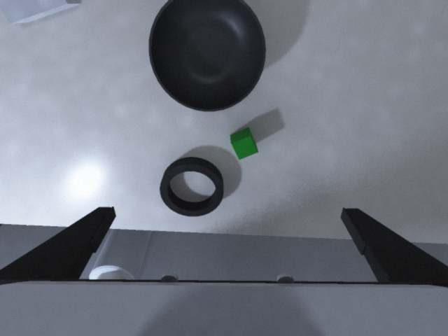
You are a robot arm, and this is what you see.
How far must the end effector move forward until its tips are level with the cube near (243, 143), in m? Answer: About 0.249 m.
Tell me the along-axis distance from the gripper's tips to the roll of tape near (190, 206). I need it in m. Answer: About 0.268 m.
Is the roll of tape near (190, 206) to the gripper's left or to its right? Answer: Left.
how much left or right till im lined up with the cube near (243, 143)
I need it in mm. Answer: Right by 22 mm.
